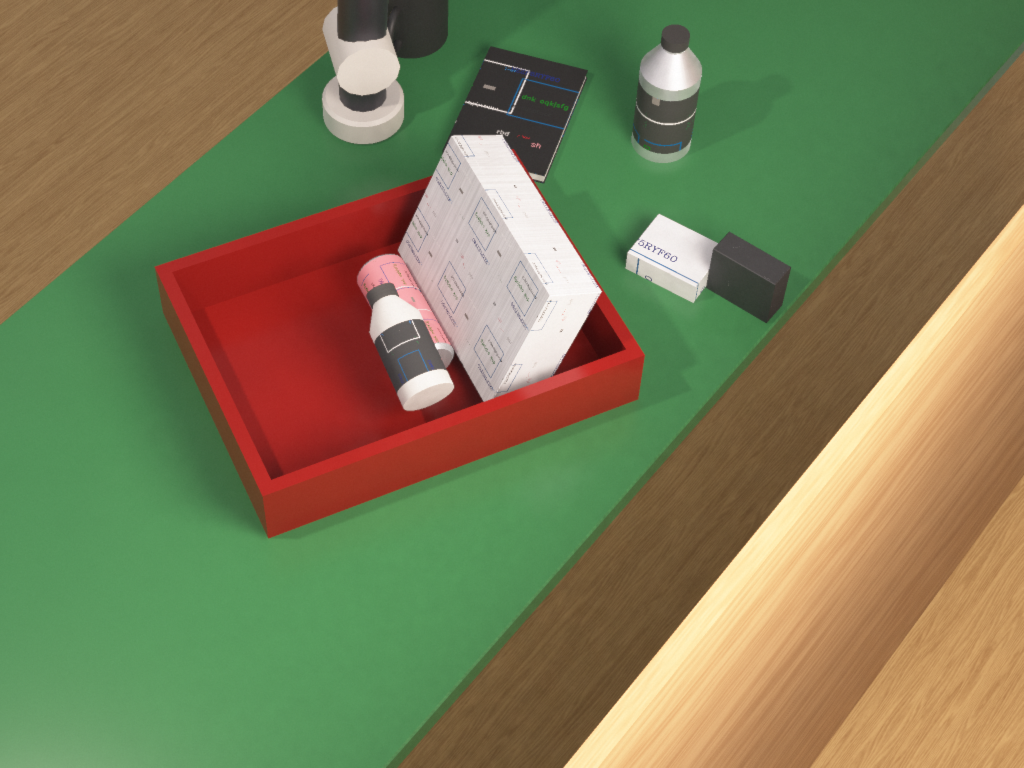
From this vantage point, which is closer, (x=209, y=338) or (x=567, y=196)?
(x=209, y=338)

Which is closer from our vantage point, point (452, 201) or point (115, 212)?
point (452, 201)

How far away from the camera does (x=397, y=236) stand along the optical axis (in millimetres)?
2028

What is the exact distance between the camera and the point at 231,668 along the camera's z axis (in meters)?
1.74

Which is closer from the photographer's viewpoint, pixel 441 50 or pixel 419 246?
pixel 419 246

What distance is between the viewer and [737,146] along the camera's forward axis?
7.020ft

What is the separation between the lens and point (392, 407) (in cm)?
191.0

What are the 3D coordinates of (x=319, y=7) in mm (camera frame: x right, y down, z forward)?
(-346, -676, 3418)

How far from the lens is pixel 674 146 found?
2.10m

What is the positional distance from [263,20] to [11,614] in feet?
6.05

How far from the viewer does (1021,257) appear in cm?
179.0

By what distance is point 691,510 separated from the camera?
281.7 centimetres

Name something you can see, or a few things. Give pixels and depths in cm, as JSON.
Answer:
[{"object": "box", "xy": [672, 257], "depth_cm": 200.4}]

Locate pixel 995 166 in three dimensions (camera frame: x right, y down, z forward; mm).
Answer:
(824, -371, 3245)

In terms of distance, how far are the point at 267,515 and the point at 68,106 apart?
1.67m

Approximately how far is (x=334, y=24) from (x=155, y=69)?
4.419 ft

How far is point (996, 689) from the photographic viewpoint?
8.728 feet

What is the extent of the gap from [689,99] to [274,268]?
48.1cm
